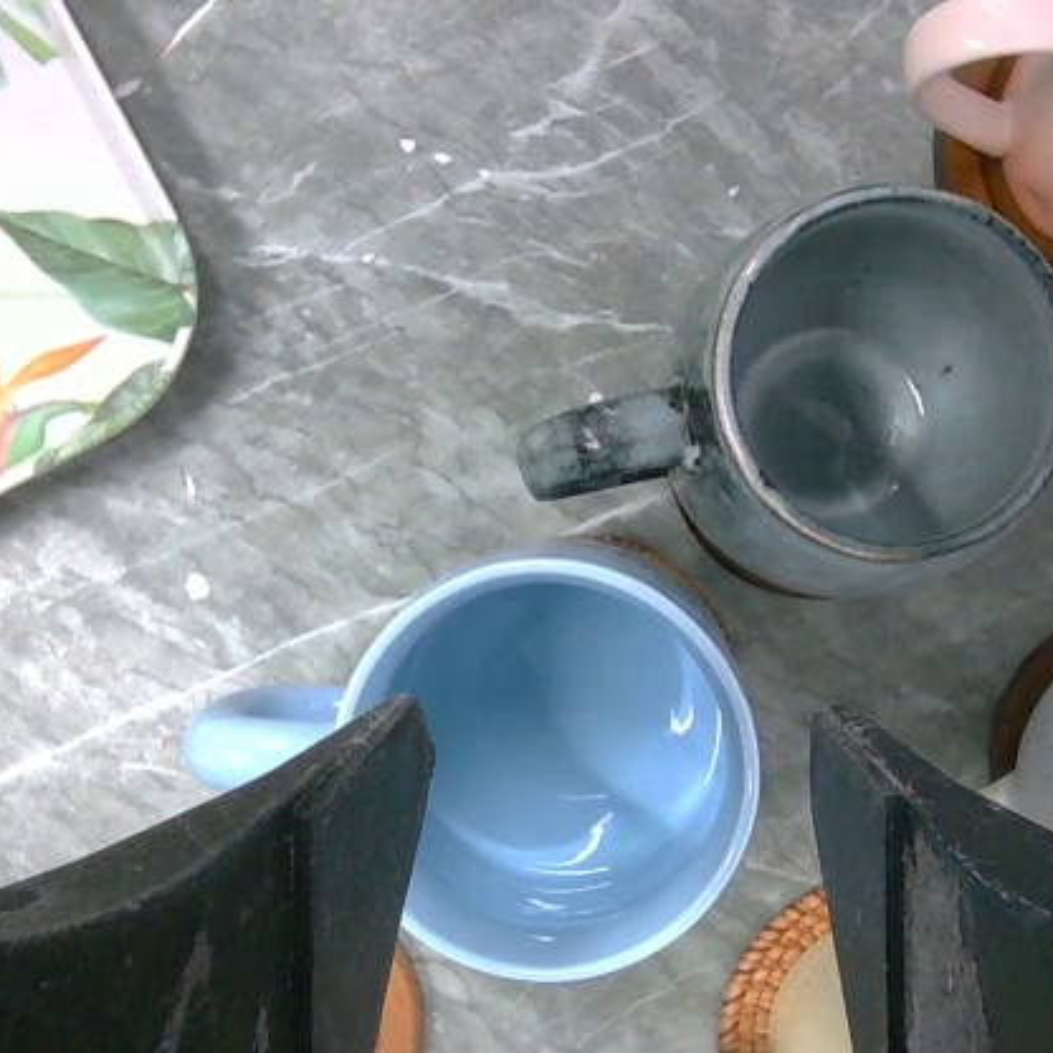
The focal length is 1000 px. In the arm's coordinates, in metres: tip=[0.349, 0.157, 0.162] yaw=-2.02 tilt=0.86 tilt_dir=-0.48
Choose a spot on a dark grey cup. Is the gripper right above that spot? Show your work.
Dark grey cup: pixel (866, 416)
Going straight down, the gripper lands at: (629, 647)
Error right in the image ≈ 0.069 m
Error up in the image ≈ 0.067 m
Image right, in the arm's axes = (cos(yaw), sin(yaw)) = (cos(-2.02), sin(-2.02)) = (-0.434, -0.901)
Image up, in the arm's axes = (-sin(yaw), cos(yaw)) = (0.901, -0.434)
Move = error right · image right + error up · image up = 0.069 · (-0.434, -0.901) + 0.067 · (0.901, -0.434) = (0.030, -0.091) m
Goal = tip + move = (0.349, 0.157) + (0.030, -0.091) = (0.379, 0.066) m
Distance to move = √(0.030² + (-0.091)²) = 0.096 m
Lined up (within 0.02 m)? 0.096 ≥ 0.02, so no
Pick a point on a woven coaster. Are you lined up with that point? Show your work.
Woven coaster: pixel (798, 925)
Going straight down, the gripper lands at: (629, 647)
Error right in the image ≈ 0.052 m
Error up in the image ≈ -0.086 m
Image right, in the arm's axes = (cos(yaw), sin(yaw)) = (cos(-2.02), sin(-2.02)) = (-0.434, -0.901)
Image up, in the arm's axes = (-sin(yaw), cos(yaw)) = (0.901, -0.434)
Move = error right · image right + error up · image up = 0.052 · (-0.434, -0.901) + (-0.086) · (0.901, -0.434) = (-0.100, -0.010) m
Goal = tip + move = (0.349, 0.157) + (-0.100, -0.010) = (0.249, 0.147) m
Distance to move = √((-0.100)² + (-0.010)²) = 0.100 m
Lined up (within 0.02 m)? 0.100 ≥ 0.02, so no
